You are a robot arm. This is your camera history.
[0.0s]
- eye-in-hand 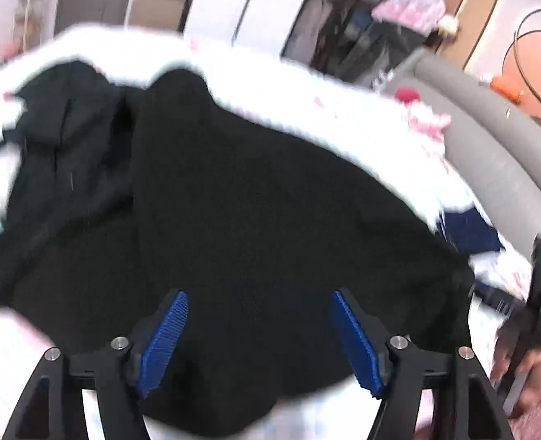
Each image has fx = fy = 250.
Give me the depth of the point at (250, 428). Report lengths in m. Somewhere near 0.160 m.
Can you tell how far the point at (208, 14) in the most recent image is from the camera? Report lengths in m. That's 1.343 m.
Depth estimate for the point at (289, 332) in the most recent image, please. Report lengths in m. It's roughly 0.194 m from the lens.
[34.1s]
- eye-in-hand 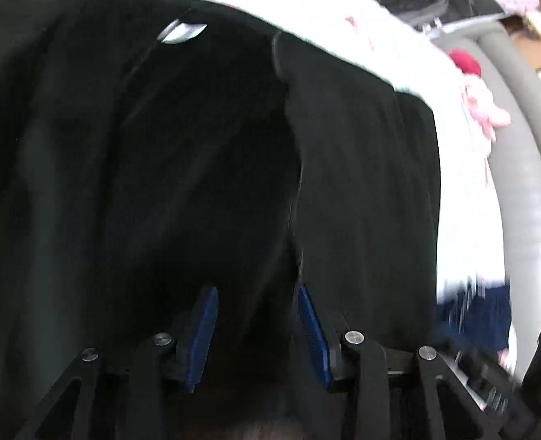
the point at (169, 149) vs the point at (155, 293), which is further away The point at (169, 149) is the more distant one.
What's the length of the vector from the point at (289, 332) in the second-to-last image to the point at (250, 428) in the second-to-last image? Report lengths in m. Around 0.097 m, point to point.
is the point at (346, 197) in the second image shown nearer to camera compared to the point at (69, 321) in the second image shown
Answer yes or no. no
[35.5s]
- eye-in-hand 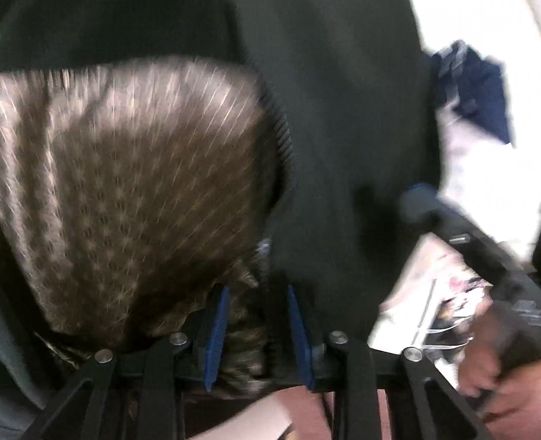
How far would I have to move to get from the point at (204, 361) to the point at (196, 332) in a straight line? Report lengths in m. Approximately 0.013 m.
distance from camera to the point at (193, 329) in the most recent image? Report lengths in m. About 0.083 m.
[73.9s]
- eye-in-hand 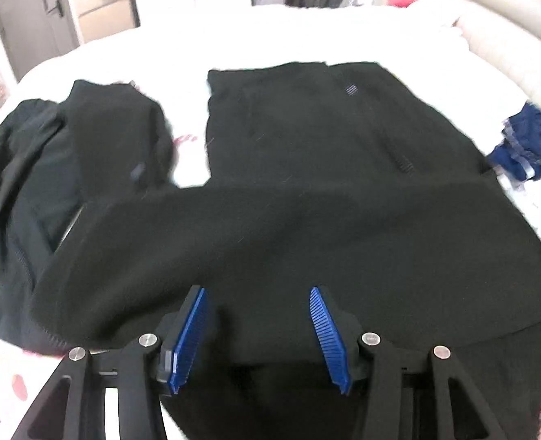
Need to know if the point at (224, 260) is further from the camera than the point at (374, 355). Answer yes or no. yes
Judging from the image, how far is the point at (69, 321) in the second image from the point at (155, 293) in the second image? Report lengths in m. About 0.074 m.
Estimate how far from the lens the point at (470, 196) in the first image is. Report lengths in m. I'd say 0.702 m.
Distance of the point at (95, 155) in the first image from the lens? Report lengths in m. Looks like 0.239 m.
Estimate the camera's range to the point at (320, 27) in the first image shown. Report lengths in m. 1.534 m or so.
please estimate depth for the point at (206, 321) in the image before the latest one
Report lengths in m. 0.087 m or so.
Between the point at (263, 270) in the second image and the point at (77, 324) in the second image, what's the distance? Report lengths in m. That's roughly 0.144 m.
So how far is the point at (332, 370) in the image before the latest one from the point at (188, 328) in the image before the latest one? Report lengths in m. It's about 0.054 m.
